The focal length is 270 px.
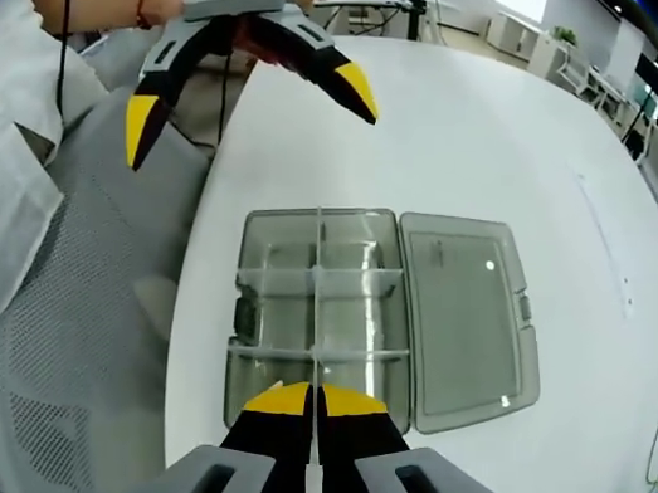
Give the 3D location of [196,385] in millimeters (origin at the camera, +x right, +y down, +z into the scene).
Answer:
(-107, 112, 177)

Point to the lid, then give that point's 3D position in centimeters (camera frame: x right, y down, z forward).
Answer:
[466, 317], at (10.5, 5.2, 17.9)

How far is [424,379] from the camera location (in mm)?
155

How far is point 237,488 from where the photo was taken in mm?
39

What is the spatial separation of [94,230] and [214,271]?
12.3 centimetres

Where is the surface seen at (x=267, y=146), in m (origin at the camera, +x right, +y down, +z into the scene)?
(-0.074, -0.124, 0.305)

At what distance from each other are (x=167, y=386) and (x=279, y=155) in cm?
26.8

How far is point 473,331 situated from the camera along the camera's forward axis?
174 mm

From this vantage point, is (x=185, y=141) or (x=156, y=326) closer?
(x=156, y=326)

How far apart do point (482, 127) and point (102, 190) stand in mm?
484

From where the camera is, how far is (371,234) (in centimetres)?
21.7

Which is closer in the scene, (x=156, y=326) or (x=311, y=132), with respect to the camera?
(x=156, y=326)

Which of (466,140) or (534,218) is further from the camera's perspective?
(466,140)

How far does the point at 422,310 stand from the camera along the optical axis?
179 millimetres

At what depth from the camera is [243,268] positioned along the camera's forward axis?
0.173 metres

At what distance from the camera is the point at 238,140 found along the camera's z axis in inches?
12.41

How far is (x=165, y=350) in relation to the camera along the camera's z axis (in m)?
0.203
